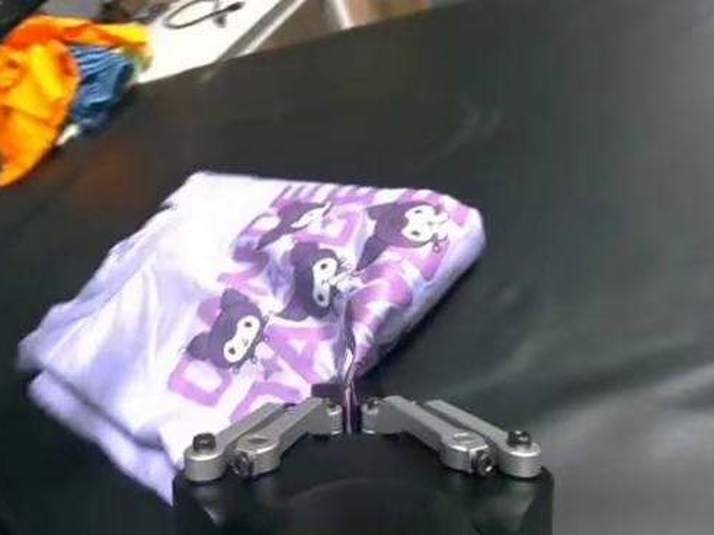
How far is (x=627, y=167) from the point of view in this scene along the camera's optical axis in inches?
10.74

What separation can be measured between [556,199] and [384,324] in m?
0.127

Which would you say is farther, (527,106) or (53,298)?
(53,298)

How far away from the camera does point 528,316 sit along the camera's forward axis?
0.231m

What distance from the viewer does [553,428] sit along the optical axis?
0.627ft

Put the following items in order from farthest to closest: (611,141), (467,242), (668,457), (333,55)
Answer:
(333,55) → (611,141) → (467,242) → (668,457)

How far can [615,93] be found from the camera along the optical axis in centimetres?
32.1

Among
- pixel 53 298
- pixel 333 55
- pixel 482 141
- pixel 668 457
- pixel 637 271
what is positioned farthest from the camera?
pixel 333 55

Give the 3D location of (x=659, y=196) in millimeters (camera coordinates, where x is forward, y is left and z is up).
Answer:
(251, -152, 35)

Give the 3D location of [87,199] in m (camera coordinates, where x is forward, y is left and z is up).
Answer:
(0.625, 0.366, 0.092)

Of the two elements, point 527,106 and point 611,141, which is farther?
point 527,106

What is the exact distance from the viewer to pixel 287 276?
27.0 cm

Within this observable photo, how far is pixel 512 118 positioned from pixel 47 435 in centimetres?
39.8

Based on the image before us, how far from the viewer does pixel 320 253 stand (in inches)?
10.35

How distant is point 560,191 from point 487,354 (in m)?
0.115

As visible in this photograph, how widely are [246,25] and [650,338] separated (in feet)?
3.274

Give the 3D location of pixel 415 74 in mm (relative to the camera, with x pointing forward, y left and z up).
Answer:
(465, -55, 184)

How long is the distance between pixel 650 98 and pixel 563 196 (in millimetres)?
95

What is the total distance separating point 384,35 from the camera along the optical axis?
569mm

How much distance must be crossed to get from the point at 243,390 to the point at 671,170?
9.85 inches

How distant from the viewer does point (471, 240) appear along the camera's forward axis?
0.256 meters

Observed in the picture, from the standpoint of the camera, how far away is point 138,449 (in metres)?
0.256

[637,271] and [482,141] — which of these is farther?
[482,141]
